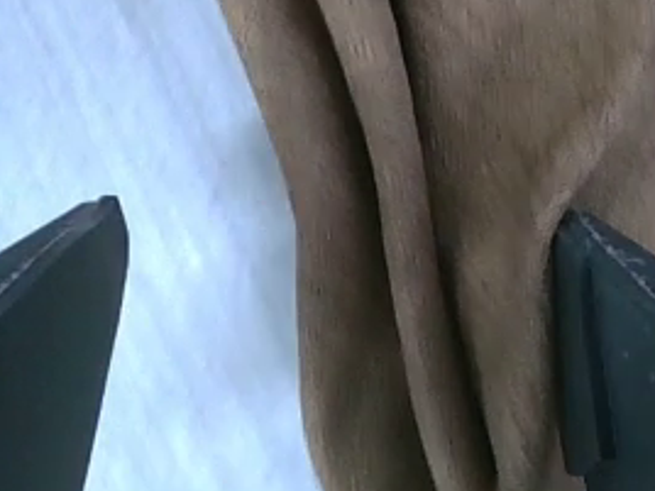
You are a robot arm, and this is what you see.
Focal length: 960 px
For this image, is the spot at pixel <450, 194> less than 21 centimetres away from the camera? yes
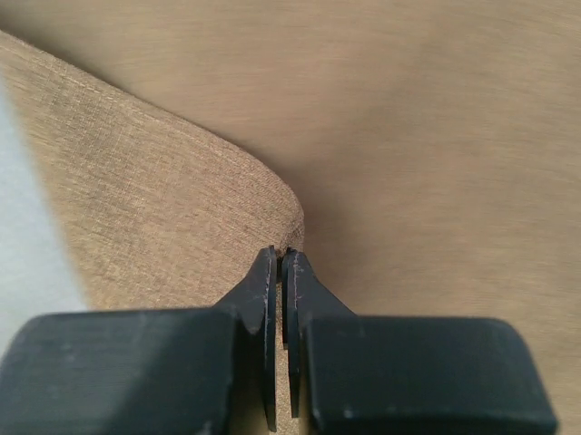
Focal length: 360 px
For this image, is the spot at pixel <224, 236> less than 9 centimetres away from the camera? no
